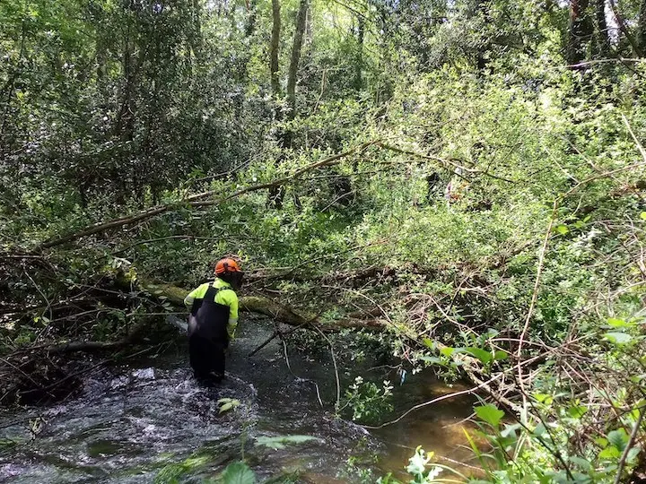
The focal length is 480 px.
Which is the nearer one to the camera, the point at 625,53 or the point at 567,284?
the point at 567,284

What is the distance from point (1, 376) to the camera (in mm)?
4891

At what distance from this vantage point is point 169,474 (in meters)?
3.76

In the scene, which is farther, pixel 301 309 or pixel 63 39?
pixel 63 39

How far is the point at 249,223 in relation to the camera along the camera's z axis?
6.30 metres

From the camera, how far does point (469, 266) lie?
18.6 feet

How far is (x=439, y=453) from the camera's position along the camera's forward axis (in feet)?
14.9

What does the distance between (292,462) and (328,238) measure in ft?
10.3

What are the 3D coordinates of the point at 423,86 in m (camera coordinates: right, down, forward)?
(1.97, -3.05, 9.26)

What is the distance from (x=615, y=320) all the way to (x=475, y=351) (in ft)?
1.97

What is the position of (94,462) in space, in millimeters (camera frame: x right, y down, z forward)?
(-1963, 1900, 4213)

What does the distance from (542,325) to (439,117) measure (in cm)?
495

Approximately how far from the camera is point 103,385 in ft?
18.9

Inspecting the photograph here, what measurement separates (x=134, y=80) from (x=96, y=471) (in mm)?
6852

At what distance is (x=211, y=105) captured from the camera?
9.83m

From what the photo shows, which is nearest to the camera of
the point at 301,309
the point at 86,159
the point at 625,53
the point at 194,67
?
the point at 301,309

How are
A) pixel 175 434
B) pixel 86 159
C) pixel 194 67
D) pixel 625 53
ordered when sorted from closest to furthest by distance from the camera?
pixel 175 434 → pixel 86 159 → pixel 194 67 → pixel 625 53

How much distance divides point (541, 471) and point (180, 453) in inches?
129

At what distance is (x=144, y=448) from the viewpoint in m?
4.47

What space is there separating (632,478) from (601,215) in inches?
153

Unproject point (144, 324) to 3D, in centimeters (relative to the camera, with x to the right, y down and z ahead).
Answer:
(-238, 111, 650)

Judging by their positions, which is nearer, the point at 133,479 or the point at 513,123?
the point at 133,479

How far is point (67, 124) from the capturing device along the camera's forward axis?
301 inches
